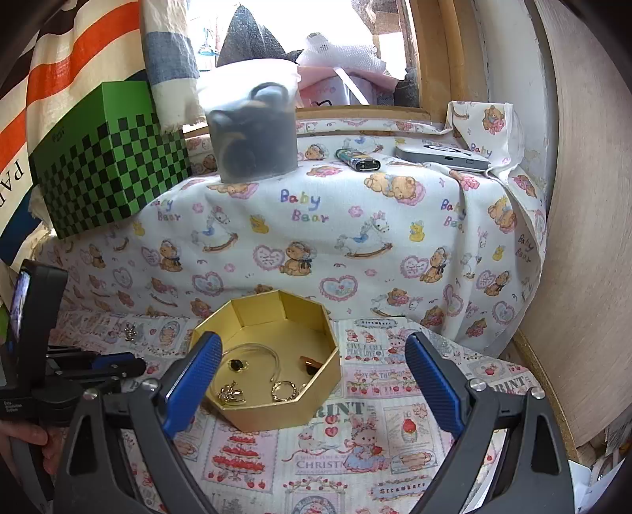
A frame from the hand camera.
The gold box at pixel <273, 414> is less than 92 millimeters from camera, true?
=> no
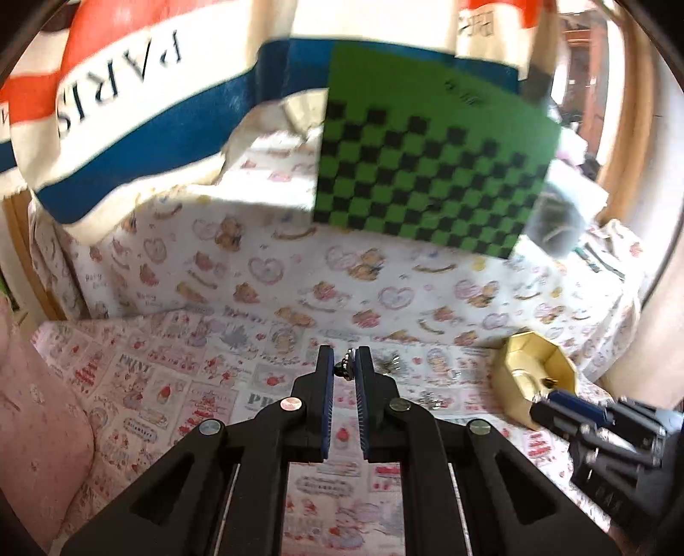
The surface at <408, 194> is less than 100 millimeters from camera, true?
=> no
